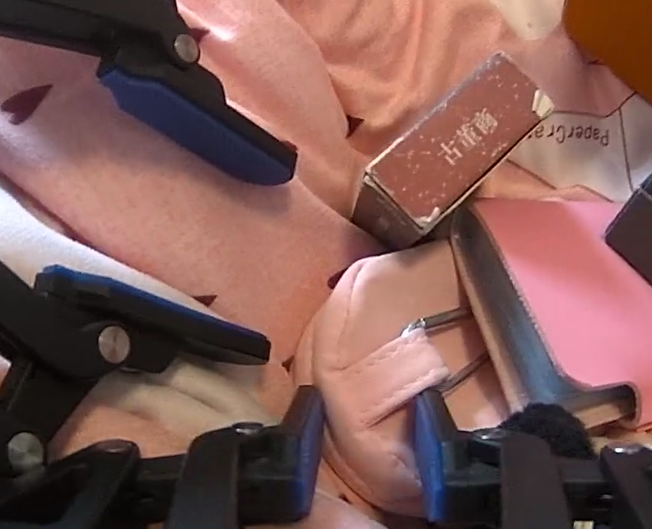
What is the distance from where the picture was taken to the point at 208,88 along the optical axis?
0.141 meters

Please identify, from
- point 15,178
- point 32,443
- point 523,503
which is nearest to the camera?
point 523,503

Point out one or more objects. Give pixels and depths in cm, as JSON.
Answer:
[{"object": "pink pouch", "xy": [374, 371], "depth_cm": 16.2}]

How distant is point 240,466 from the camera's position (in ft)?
0.315

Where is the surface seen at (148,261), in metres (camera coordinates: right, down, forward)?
(-0.044, -0.001, 0.151)

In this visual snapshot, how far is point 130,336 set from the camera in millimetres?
120

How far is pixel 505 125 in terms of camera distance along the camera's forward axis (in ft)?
0.546

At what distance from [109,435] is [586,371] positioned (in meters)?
0.116

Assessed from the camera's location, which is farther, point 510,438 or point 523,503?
point 510,438

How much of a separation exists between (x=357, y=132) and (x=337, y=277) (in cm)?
8.3

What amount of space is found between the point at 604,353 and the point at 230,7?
156 millimetres

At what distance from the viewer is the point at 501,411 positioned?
164 millimetres

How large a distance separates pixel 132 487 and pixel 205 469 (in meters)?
0.012

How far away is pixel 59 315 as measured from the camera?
4.06 inches

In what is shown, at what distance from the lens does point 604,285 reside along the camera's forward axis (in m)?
0.170

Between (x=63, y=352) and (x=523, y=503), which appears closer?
(x=523, y=503)

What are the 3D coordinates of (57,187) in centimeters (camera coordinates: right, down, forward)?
(-6.8, -1.9, 14.5)

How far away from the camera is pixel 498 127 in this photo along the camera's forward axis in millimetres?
166
